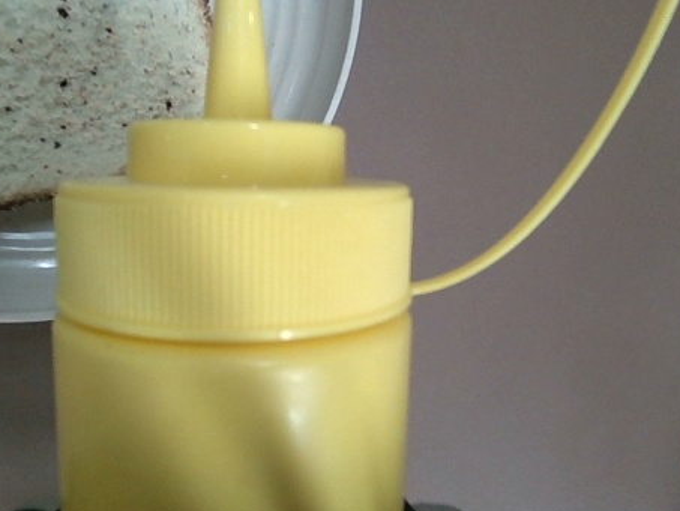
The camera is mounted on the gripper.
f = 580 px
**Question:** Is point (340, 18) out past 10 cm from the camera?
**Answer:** Yep

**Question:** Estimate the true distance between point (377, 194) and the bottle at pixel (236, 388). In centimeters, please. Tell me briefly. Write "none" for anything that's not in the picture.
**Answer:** About 3.1 cm apart.

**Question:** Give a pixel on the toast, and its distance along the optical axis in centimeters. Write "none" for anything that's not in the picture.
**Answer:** (3, 41), 15.4 cm

